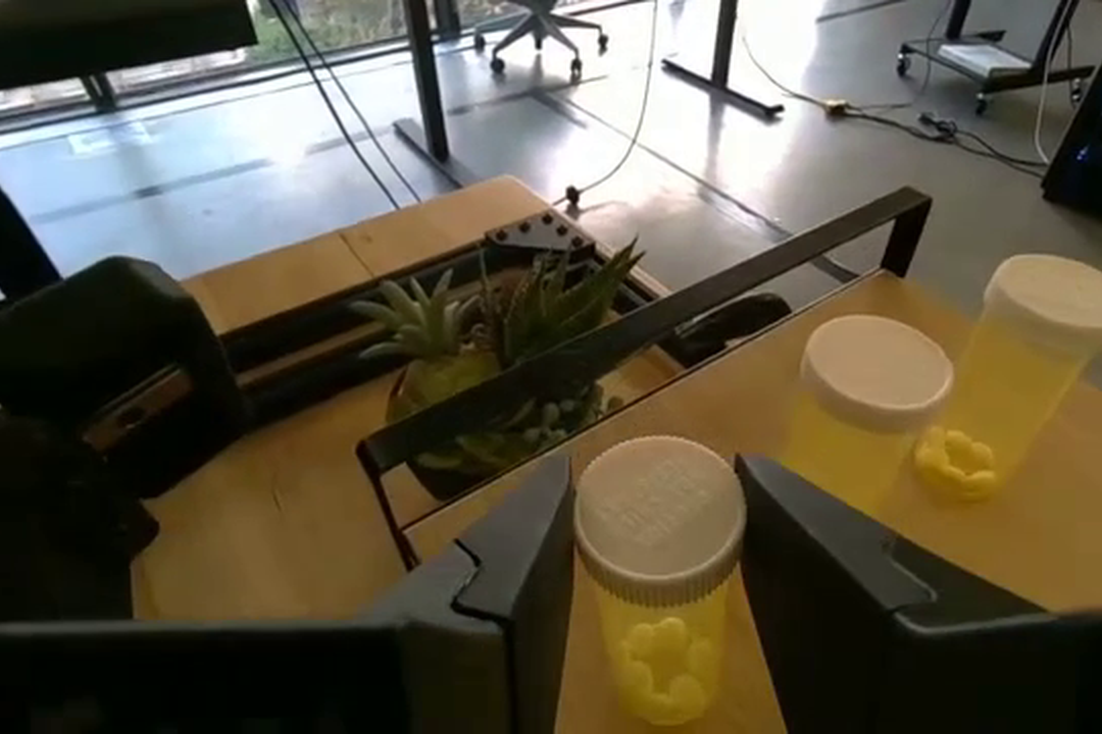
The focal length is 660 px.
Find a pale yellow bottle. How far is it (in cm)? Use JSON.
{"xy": [660, 498], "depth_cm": 9.7}
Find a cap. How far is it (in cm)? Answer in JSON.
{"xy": [874, 368], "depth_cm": 12.2}
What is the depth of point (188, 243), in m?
2.10
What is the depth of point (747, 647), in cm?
14.3
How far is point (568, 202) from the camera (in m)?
2.26
